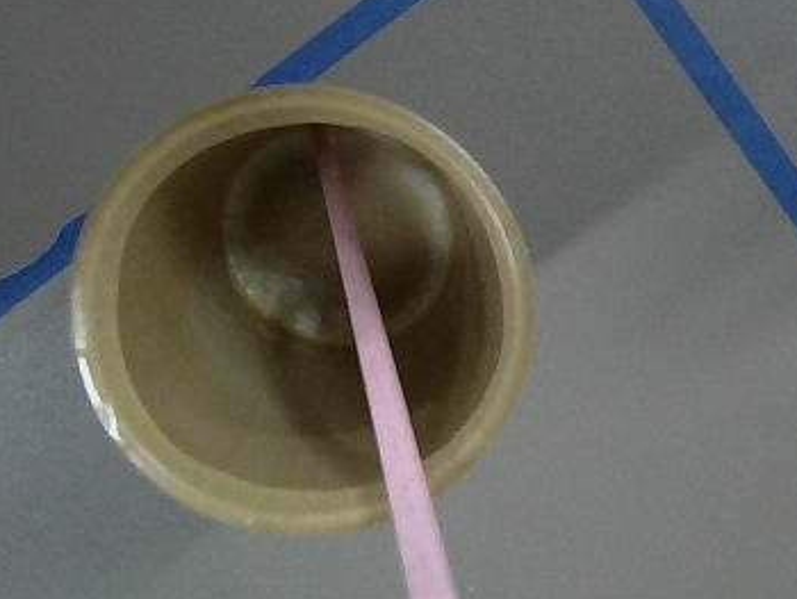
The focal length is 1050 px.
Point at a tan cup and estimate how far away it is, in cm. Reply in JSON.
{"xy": [215, 345], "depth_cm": 25.8}
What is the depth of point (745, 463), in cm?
32.1
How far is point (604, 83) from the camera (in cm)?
30.7
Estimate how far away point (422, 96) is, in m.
0.308
